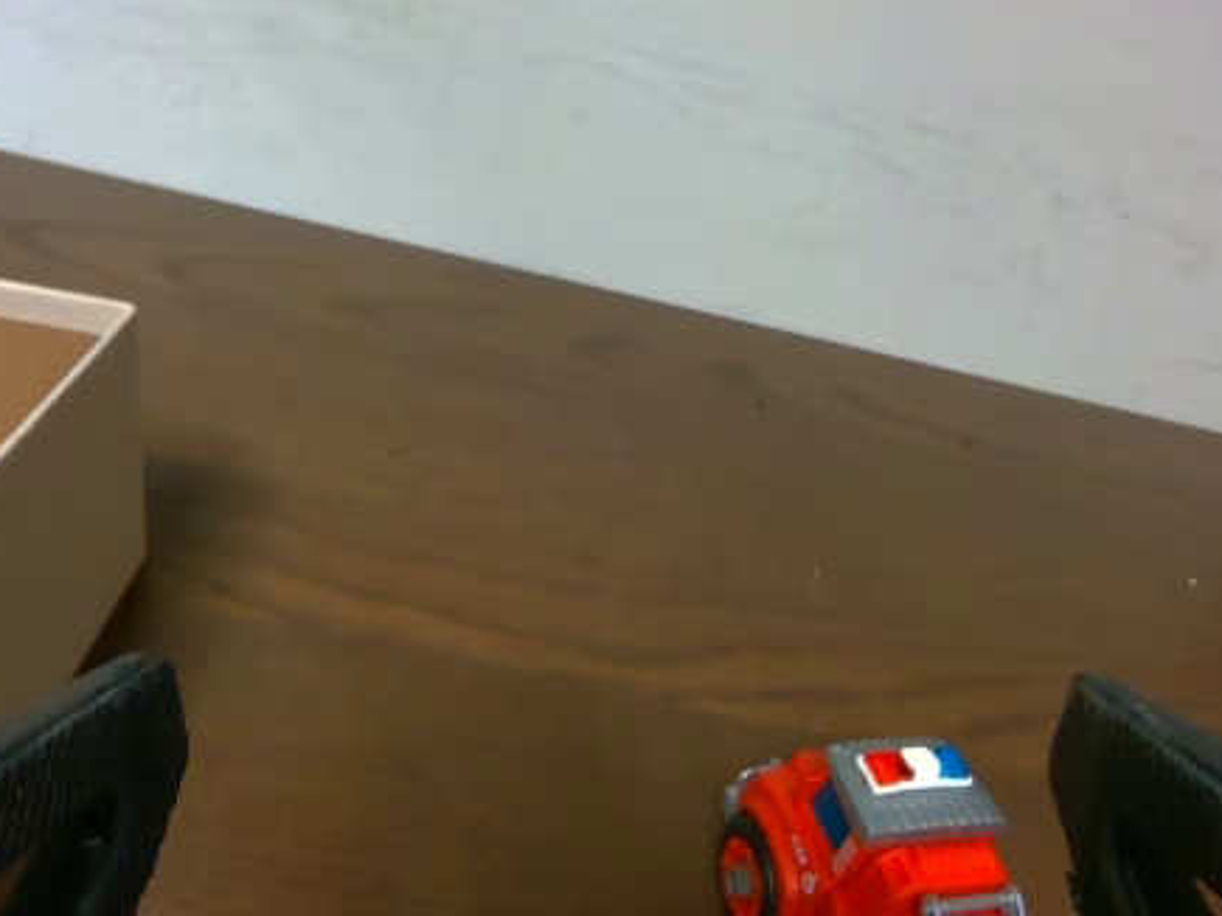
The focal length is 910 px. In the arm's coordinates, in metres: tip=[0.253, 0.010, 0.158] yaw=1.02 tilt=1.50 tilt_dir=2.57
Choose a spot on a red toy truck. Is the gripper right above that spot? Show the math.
Red toy truck: at (866, 821)
Going straight down, the gripper lands: below the picture
Gap right in the picture ≈ 0.083 m
Gap up in the picture ≈ 0.078 m
Picture right, in the arm's axes = (cos(yaw), sin(yaw)) = (cos(1.02), sin(1.02)) = (0.523, 0.852)
Picture up, in the arm's axes = (-sin(yaw), cos(yaw)) = (-0.852, 0.523)
Move = gap right × picture right + gap up × picture up = 0.083 × (0.523, 0.852) + 0.078 × (-0.852, 0.523) = (-0.023, 0.112) m
Target = tip + move = (0.253, 0.010) + (-0.023, 0.112) = (0.230, 0.122) m
Distance to move = √((-0.023)² + 0.112²) = 0.114 m
Lined up (within 0.02 m)? 0.114 ≥ 0.02, so no
